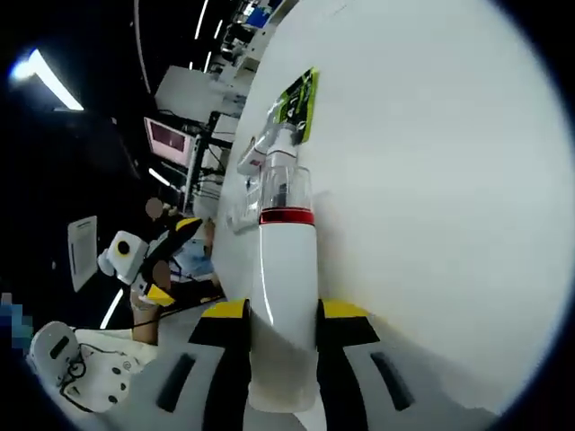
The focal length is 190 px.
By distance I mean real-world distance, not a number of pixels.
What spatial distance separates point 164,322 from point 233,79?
145.45 inches

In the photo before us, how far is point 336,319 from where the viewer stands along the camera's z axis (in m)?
0.081

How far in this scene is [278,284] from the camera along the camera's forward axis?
0.304 feet

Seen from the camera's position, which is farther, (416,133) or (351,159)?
(351,159)

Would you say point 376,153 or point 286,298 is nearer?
point 286,298

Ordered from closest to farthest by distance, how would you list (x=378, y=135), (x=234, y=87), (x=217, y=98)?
(x=378, y=135) → (x=234, y=87) → (x=217, y=98)

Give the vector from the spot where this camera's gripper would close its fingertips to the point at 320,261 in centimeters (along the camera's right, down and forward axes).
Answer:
(1.8, -1.9, 2.1)

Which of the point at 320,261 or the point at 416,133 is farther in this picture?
the point at 320,261

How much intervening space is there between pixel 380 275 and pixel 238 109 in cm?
433.9

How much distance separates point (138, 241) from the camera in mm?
250

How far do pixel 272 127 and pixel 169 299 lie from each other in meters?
0.265

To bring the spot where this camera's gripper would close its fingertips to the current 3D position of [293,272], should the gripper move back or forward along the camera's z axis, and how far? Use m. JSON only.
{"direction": "back", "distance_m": 0.032}

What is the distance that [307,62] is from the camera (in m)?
0.231

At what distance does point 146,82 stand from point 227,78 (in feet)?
5.977

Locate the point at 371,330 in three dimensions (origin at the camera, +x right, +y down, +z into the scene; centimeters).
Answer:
(3.9, 5.2, 6.8)

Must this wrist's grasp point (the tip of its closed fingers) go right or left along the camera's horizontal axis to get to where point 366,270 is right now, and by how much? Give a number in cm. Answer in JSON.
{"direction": "right", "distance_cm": 4.0}

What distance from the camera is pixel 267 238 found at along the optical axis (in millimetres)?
101

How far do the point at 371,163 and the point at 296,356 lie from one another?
127 millimetres

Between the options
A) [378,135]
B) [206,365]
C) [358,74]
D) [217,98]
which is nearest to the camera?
[206,365]

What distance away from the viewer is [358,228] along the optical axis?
120 millimetres

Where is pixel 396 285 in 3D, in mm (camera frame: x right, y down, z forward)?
(62, 39, 87)

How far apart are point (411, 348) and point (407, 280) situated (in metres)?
0.040

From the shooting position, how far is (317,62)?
0.670ft

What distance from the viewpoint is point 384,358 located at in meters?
0.047

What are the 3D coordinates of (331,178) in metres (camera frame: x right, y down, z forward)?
(0.039, -0.032, 0.154)

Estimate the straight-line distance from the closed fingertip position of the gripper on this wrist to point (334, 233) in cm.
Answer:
5.1

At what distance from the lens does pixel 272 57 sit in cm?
46.2
